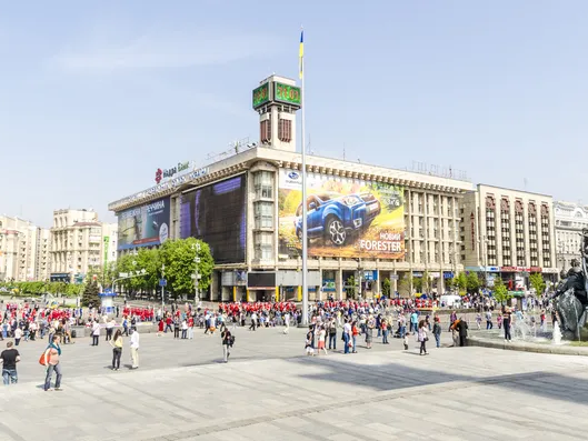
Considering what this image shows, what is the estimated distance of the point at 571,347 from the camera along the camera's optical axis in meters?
20.7

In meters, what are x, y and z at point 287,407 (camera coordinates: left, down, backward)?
(0.15, 4.29, -12.24)

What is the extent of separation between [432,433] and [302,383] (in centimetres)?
616

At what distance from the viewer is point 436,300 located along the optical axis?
68199 mm

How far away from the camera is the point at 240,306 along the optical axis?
50571mm

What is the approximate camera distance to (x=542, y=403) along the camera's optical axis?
39.5ft

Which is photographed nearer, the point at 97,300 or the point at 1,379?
the point at 1,379

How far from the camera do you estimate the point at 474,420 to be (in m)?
10.6

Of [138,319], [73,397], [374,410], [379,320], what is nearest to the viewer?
[374,410]

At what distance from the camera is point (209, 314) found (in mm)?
37840

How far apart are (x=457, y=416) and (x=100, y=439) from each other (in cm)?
700

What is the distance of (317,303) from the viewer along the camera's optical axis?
206ft

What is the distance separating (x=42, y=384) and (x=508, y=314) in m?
19.9

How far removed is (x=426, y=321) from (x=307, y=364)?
793cm

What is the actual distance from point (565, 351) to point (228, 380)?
13.3 meters

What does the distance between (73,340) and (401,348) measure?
66.1ft

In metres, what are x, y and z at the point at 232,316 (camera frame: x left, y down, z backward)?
(5.10, 8.01, -44.73)

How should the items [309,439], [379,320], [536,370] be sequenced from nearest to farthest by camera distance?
[309,439] < [536,370] < [379,320]

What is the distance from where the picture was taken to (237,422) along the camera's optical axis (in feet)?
34.4

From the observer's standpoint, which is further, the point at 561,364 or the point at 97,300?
the point at 97,300

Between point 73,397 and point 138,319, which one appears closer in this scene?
point 73,397

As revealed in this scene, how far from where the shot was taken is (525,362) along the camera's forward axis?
18805 millimetres

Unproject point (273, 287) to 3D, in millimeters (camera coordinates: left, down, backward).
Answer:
(2882, 9682, -77276)
